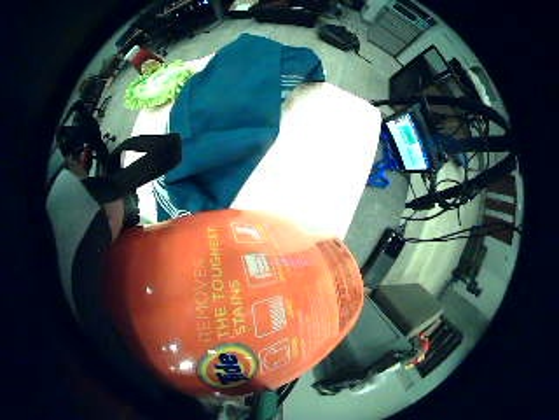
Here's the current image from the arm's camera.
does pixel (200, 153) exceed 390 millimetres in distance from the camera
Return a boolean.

false

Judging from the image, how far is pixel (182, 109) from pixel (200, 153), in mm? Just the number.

92

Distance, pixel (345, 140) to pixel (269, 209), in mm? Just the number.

194

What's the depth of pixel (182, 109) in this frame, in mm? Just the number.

156

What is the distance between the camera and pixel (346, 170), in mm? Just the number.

230

